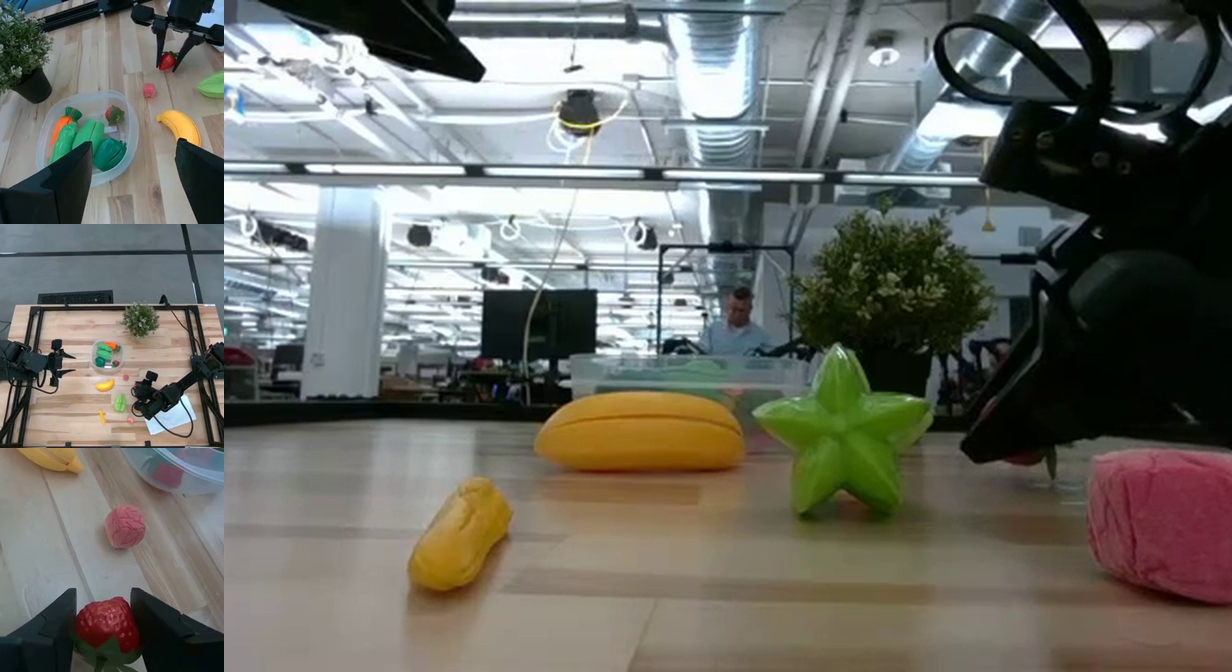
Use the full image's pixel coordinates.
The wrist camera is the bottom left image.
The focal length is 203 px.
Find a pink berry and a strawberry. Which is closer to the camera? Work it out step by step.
Pink berry: pixel (125, 526), depth: about 13.0 cm
Strawberry: pixel (107, 625), depth: about 8.5 cm
Depths: 8.5 < 13.0
Closer to the camera: strawberry
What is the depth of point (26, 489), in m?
0.14
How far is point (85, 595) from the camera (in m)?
0.12
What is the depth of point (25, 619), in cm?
10.9
